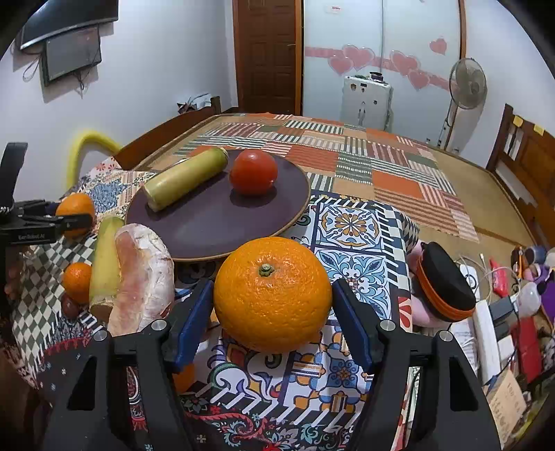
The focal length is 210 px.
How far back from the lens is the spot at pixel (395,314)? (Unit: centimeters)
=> The spot at pixel (395,314) sits about 13 cm away.
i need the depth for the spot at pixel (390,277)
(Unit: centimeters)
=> 15 cm.
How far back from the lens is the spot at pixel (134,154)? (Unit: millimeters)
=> Looks like 706 mm.
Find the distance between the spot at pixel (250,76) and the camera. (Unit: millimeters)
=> The camera is 2166 mm from the spot at pixel (250,76).
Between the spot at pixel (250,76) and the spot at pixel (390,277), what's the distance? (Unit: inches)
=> ~111 in
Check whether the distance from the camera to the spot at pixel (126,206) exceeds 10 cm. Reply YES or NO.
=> YES
